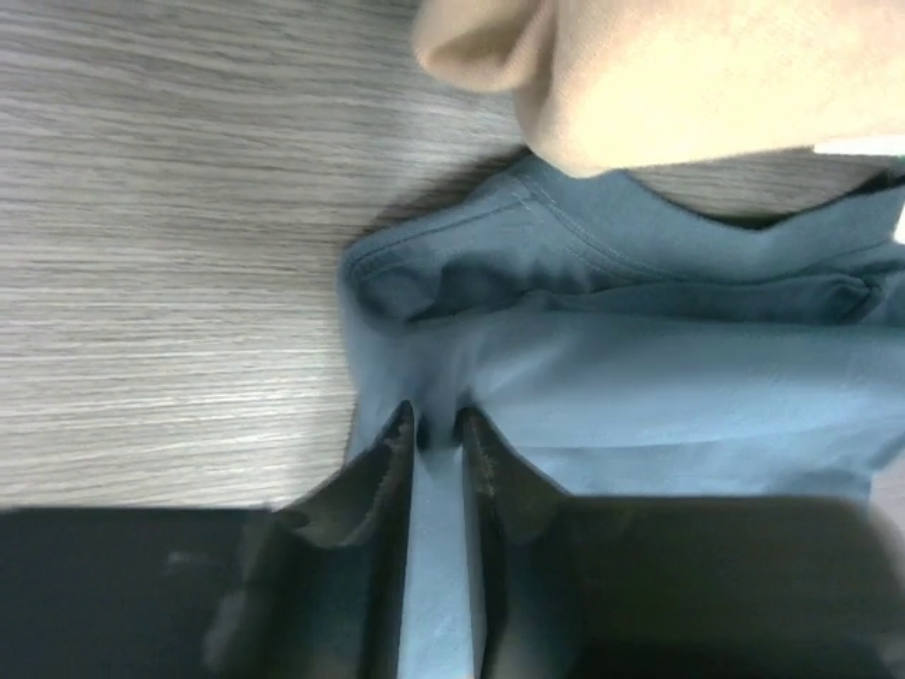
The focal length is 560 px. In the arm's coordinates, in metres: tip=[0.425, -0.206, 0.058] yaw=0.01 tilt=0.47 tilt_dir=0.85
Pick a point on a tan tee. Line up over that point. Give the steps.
Tan tee: pixel (665, 71)
Where the gripper would land: (439, 407)
Error right in the image: about 0.017 m
Error up in the image: about 0.086 m
Image right, in the arm's axes = (cos(yaw), sin(yaw)) = (cos(0.01), sin(0.01)) = (1.000, 0.010)
Image up, in the arm's axes = (-sin(yaw), cos(yaw)) = (-0.010, 1.000)
Move = error right * image right + error up * image up = 0.017 * (1.000, 0.010) + 0.086 * (-0.010, 1.000) = (0.016, 0.086) m
Goal = tip + move = (0.425, -0.206) + (0.016, 0.086) = (0.441, -0.120) m
Distance to move = sqrt(0.016^2 + 0.086^2) = 0.087 m
Already lined up (within 0.02 m)? 0.087 >= 0.02, so no
